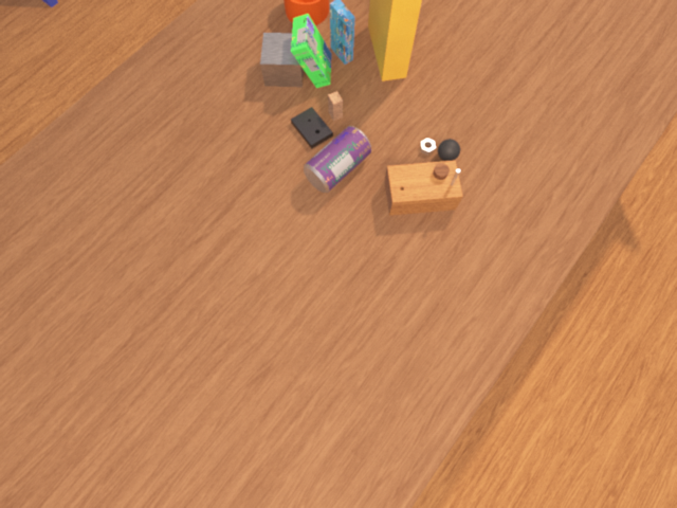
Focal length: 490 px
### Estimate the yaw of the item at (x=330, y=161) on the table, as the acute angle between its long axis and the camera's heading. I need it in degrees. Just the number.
43

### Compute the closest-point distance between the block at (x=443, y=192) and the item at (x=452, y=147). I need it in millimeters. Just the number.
20

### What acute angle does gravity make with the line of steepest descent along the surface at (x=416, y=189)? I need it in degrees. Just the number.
90

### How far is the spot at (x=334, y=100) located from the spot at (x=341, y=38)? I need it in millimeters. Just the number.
144

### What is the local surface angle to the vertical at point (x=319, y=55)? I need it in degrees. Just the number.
23

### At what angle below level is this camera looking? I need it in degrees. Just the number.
70

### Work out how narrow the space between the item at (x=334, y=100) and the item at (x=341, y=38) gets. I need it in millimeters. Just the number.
111

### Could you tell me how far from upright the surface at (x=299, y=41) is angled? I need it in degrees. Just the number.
67

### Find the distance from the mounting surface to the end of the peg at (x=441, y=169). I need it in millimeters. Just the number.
14

